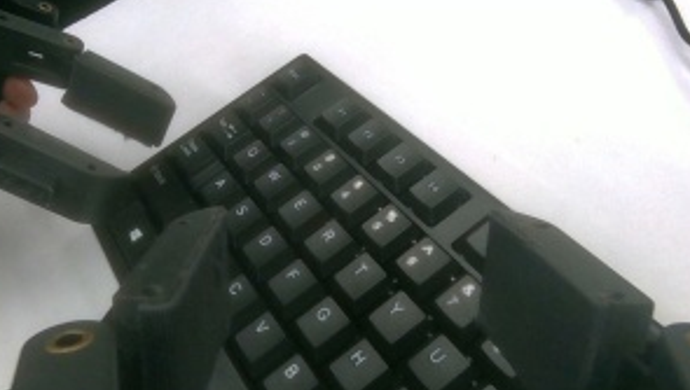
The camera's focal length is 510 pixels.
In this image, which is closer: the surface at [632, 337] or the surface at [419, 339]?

The surface at [632, 337] is closest.

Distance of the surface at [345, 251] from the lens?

Depth: 17.6 cm.

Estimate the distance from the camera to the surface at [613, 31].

Close to 24.7 cm.

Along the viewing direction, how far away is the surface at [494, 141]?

22.0 cm.

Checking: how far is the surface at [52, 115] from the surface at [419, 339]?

About 25.2 cm.

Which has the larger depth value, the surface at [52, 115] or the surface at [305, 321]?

The surface at [52, 115].

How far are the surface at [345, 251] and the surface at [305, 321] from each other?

It's about 2.8 cm.

